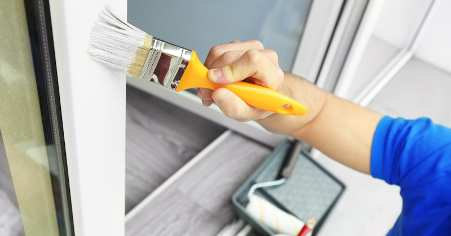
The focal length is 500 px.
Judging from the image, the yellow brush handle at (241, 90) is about 5.4 in long.
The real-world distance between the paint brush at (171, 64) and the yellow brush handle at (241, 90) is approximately 3.6 in.
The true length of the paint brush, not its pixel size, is 8.6 in.
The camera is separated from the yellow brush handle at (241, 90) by 21.3 in.
